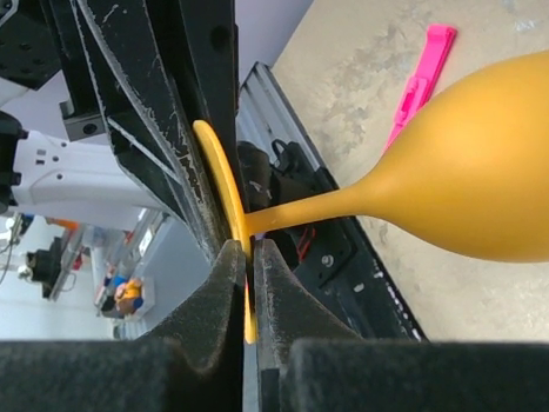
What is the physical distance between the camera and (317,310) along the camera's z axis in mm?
91

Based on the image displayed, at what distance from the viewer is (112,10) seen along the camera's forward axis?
0.16m

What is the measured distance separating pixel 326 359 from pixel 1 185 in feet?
1.65

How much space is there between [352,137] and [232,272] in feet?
1.68

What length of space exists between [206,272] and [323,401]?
2.625ft

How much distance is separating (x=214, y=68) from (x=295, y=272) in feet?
1.55

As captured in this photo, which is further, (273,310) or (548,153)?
(548,153)

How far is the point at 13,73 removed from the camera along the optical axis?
11.82 inches

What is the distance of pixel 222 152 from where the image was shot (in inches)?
6.65

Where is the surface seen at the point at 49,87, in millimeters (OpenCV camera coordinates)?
(-331, -174, 734)

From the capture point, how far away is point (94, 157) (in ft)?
1.64

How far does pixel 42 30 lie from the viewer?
0.26m

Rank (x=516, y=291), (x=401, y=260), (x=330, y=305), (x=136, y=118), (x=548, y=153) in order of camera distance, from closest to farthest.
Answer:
(x=548, y=153) < (x=136, y=118) < (x=516, y=291) < (x=401, y=260) < (x=330, y=305)

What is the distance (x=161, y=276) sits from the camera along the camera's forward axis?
3.137ft

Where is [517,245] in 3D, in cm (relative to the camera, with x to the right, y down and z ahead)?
(8.1, 1.3, 17.4)

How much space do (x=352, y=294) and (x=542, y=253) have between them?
383 millimetres

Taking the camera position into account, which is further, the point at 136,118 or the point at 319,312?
the point at 136,118

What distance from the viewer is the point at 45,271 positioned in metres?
1.65

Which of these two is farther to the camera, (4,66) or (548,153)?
(4,66)

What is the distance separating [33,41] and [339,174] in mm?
402

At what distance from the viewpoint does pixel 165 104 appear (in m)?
0.17

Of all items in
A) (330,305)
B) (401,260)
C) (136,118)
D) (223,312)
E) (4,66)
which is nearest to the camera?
(223,312)

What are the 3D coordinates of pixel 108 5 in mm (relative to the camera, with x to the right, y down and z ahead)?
(-52, -63, 156)
